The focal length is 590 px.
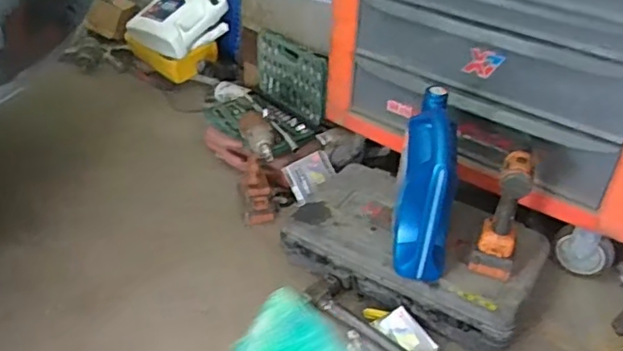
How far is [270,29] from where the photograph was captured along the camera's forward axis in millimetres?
1542

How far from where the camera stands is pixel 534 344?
1.129 m

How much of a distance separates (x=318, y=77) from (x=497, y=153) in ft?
1.538

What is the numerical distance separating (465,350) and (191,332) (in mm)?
509

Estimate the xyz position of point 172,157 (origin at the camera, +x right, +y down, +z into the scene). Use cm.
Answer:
(-34.6, -4.5, 146.1)

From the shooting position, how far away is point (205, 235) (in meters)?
1.300

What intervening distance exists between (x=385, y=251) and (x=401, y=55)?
1.400 feet

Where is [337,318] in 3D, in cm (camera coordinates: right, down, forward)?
(5.1, 27.8, 114.0)

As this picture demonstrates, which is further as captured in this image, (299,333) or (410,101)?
(410,101)

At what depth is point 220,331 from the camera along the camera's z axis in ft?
3.538

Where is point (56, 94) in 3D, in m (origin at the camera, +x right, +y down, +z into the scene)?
(-0.660, -0.210, 1.518)

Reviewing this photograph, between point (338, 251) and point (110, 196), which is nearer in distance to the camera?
point (338, 251)

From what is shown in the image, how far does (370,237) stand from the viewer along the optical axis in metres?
1.197

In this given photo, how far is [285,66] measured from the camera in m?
1.518

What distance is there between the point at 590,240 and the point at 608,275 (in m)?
0.121

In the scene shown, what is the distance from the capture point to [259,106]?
1.560m

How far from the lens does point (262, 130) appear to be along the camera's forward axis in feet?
4.036

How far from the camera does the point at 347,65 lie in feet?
4.417

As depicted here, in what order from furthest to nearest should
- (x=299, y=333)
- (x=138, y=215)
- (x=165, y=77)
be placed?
(x=165, y=77) → (x=138, y=215) → (x=299, y=333)

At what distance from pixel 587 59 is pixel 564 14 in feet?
0.299

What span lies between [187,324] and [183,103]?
35.09 inches

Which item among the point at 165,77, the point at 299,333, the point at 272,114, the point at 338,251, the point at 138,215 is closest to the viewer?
the point at 299,333

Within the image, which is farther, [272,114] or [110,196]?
[272,114]
